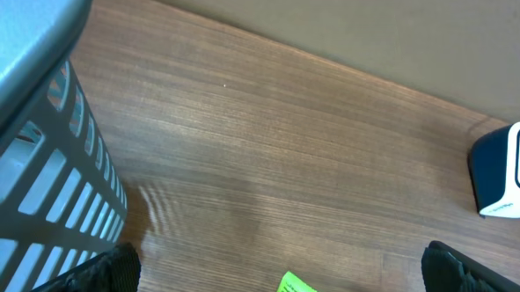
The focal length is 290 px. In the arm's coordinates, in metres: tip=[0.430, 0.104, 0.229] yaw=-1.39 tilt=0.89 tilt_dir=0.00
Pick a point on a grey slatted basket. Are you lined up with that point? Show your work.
Grey slatted basket: pixel (75, 180)
Going straight down, the gripper lands at: (232, 274)
Offset right in the picture ≈ -0.099 m
Offset up in the picture ≈ 0.042 m
Picture right, in the arm's axes = (cos(yaw), sin(yaw)) = (cos(-1.39), sin(-1.39)) = (0.180, -0.984)
Picture up, in the arm's axes = (-sin(yaw), cos(yaw)) = (0.984, 0.180)
Move = offset right × picture right + offset up × picture up = -0.099 × (0.180, -0.984) + 0.042 × (0.984, 0.180) = (0.024, 0.105) m
Target = tip + move = (0.430, 0.104) + (0.024, 0.105) = (0.454, 0.209) m
Distance to move = √(0.024² + 0.105²) = 0.108 m
Lined up (within 0.02 m)? 0.108 ≥ 0.02, so no
